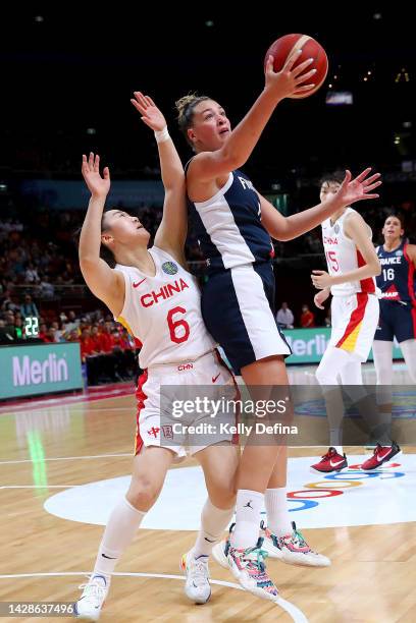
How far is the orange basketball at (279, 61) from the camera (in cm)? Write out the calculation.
Opposite edges: (279, 37), (320, 87)
Real span ≈ 25.6 cm
Span in the image = sqrt((320 - 279)^2 + (87 - 37)^2) = 65 px
Focal length ≈ 880 px
Distance from the camera = focal length * real span / span in the image = 880 * 25.6 / 65 = 346.6 cm
